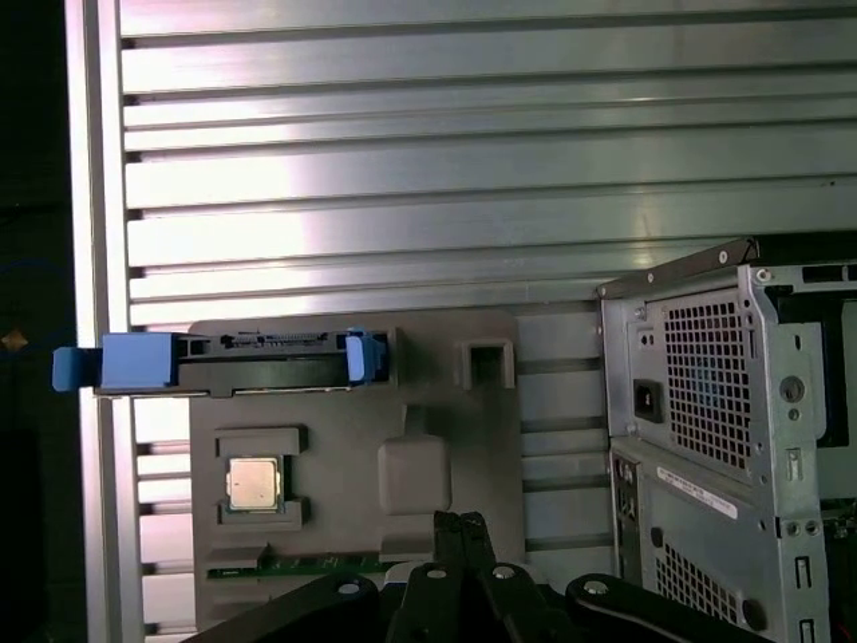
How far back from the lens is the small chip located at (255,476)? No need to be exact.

335 mm.

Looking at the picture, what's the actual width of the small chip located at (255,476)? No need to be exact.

I'd say 34 mm.

